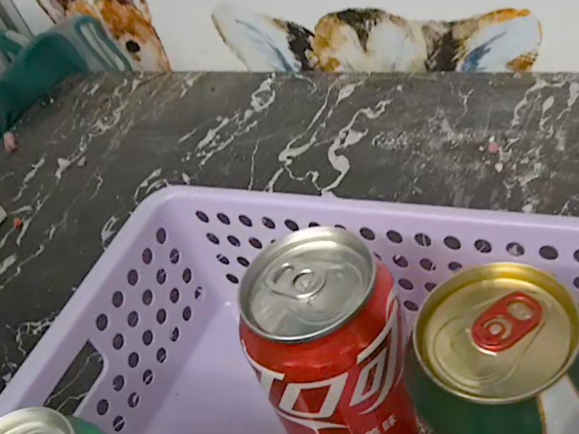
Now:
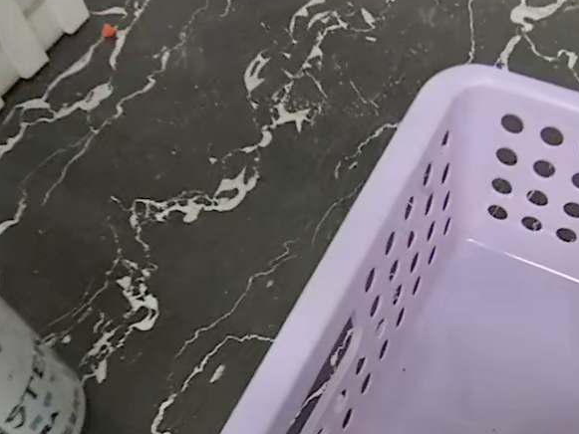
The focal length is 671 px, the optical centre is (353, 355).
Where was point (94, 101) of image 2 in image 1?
[3, 268]
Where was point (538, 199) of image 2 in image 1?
[243, 262]
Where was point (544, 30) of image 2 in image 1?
[299, 161]
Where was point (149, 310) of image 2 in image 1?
hidden
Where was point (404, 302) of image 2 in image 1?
[161, 344]
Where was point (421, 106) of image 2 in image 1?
[137, 216]
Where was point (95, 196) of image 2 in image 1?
out of view
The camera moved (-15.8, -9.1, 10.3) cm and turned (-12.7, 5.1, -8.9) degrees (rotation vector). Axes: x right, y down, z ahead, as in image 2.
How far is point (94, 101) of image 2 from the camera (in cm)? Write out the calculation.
Match in image 1: (3, 268)
Lens distortion: small, but non-square pixels can throw off triangulation
Estimated depth ≈ 37.8 cm
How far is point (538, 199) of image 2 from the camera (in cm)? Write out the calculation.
Match in image 1: (243, 262)
Lens distortion: small, but non-square pixels can throw off triangulation
Estimated depth ≈ 27.5 cm
